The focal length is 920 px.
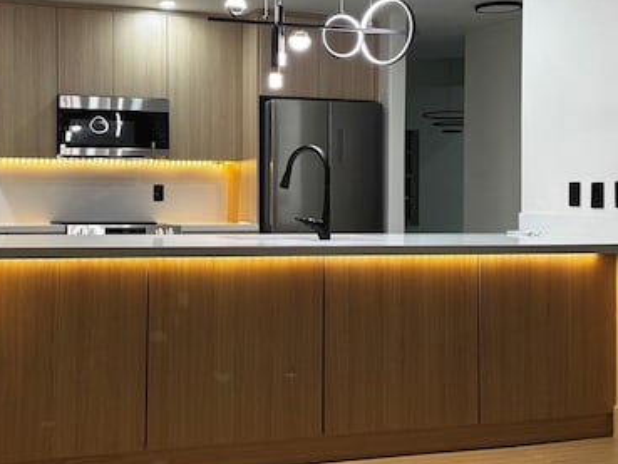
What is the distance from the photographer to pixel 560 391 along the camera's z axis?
177 inches

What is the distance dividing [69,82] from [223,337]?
125 inches

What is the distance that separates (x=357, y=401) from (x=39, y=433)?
1.36 m

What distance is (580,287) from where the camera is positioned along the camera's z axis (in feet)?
14.8

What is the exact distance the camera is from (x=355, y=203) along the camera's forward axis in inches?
269

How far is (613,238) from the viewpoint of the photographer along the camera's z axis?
461 centimetres

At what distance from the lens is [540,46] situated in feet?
16.9

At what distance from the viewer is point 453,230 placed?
10801 mm

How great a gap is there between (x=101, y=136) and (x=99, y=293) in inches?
118

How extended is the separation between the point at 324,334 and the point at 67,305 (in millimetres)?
1104

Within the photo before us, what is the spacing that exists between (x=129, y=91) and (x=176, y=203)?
1033mm

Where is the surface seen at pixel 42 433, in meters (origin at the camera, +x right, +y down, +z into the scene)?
(-1.02, 0.77, 3.47)

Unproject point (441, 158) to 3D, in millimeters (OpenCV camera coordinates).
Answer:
(1501, -846, 10593)

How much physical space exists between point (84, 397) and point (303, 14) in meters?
4.04

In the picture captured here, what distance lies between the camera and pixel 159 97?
656 cm

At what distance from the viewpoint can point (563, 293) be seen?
448 cm

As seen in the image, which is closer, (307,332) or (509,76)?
(307,332)

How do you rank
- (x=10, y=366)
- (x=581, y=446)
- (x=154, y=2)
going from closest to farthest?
(x=10, y=366) < (x=581, y=446) < (x=154, y=2)

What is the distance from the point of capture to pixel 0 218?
654 centimetres

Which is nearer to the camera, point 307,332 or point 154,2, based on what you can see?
point 307,332

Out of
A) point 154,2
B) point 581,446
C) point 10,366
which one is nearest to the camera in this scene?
point 10,366

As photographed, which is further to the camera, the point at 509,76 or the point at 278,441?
the point at 509,76

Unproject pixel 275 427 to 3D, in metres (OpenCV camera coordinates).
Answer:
(-0.14, 0.82, 3.88)
